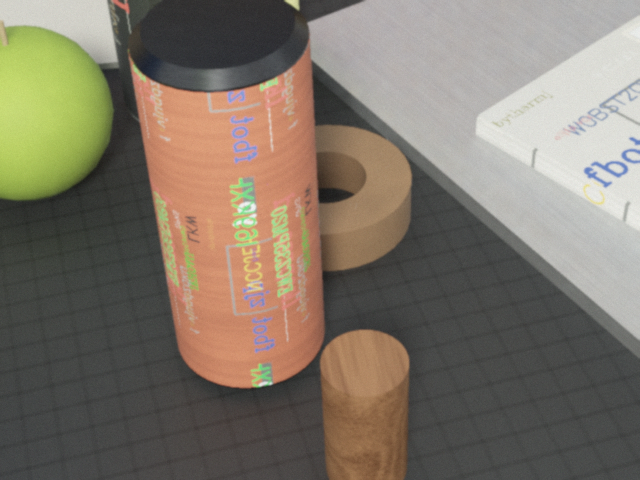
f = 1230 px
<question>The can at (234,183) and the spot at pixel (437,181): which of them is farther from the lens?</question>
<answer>The spot at pixel (437,181)</answer>
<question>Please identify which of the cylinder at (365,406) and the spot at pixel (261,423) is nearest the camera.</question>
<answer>The cylinder at (365,406)</answer>
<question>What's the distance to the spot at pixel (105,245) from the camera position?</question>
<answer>485 millimeters</answer>
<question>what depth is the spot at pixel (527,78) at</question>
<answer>545 millimeters</answer>
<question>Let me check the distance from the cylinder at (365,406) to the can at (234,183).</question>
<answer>76 millimeters</answer>
